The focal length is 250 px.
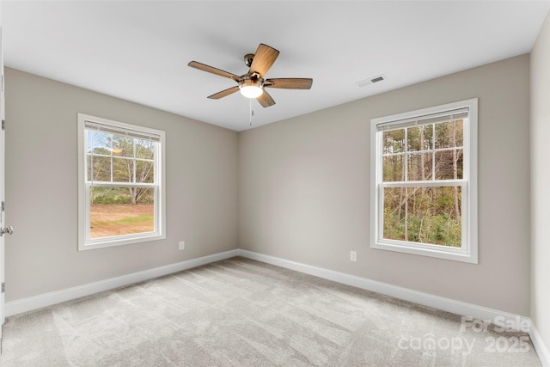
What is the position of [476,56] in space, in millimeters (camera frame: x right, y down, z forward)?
(1835, -1158, 2287)

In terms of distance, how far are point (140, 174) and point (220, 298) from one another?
2.06m

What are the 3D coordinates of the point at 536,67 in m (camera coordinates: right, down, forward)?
(2.13, -0.94, 2.04)

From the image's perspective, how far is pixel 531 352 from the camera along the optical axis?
1949mm

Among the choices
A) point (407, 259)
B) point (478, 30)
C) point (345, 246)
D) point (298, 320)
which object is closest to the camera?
point (478, 30)

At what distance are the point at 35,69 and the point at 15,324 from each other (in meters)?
2.45

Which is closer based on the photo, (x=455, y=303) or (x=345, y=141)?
(x=455, y=303)

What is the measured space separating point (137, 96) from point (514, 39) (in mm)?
3894

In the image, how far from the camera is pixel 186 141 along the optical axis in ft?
13.3

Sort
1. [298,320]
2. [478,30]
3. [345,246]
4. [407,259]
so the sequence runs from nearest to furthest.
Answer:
[478,30]
[298,320]
[407,259]
[345,246]

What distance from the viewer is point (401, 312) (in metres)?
2.58

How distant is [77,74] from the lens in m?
2.63

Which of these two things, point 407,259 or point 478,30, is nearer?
point 478,30

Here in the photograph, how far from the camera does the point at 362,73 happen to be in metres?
2.62

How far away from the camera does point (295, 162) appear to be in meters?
4.05

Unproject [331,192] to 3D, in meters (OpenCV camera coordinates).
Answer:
(0.80, 0.13, 3.58)

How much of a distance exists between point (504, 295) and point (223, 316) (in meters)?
2.67

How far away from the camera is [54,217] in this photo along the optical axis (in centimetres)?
275

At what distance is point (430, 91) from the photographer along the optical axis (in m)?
2.76

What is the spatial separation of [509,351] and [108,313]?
3561 millimetres

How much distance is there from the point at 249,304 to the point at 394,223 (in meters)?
1.99

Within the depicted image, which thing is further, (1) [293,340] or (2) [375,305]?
(2) [375,305]

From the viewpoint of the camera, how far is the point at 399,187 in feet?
10.2
